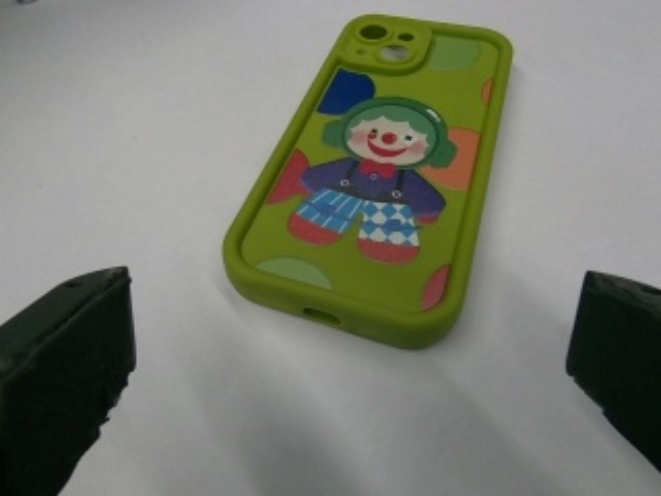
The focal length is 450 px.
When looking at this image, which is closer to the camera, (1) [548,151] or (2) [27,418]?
(2) [27,418]

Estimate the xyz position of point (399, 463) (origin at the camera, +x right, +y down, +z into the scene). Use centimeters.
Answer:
(1.7, 5.5, 11.5)

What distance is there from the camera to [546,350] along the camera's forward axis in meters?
0.13

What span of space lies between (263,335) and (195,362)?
0.02 meters

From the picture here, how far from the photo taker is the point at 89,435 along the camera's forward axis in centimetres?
7.0

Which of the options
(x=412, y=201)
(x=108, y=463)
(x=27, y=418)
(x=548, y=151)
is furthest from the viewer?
(x=548, y=151)

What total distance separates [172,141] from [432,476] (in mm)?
157

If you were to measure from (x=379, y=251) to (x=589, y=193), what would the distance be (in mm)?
81

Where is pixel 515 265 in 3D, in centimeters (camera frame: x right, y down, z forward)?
(5.9, 0.6, 14.6)

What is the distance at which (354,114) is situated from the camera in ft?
0.57

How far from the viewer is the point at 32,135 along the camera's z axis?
195mm

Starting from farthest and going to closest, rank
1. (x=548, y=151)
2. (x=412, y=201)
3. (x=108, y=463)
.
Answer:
(x=548, y=151) → (x=412, y=201) → (x=108, y=463)

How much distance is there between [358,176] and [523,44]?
121 mm

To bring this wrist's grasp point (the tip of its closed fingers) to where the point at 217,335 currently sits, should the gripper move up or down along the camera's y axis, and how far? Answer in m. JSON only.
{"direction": "down", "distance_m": 0.021}

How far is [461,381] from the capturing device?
4.95 inches

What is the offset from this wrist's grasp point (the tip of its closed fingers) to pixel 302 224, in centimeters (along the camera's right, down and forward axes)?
(-1.2, -1.4, 3.3)

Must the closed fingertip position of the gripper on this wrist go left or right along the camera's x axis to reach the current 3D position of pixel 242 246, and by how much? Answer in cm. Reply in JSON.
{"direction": "left", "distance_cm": 3.1}

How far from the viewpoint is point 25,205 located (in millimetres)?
171

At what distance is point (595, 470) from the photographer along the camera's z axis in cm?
11.2

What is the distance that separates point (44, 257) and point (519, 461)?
164mm

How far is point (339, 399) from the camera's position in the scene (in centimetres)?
12.4

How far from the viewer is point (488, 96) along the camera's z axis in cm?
17.8

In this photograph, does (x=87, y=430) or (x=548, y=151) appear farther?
(x=548, y=151)

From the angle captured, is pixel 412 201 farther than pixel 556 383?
Yes

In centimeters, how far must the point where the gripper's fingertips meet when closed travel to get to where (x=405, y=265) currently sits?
3.1

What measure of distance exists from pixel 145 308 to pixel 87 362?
0.08 m

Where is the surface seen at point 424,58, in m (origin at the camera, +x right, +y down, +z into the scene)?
(0.039, -0.080, 0.191)
